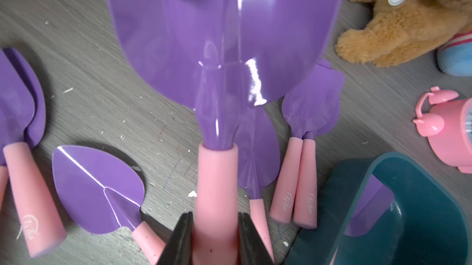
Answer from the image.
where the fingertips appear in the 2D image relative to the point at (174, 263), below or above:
Above
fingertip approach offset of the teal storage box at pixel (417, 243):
0.090 metres
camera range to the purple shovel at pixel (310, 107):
0.244 metres
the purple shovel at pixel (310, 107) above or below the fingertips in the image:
Above
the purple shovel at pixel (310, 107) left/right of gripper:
Right
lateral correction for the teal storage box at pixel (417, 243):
Right
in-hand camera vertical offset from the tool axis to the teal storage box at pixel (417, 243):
Down by 0.165 metres
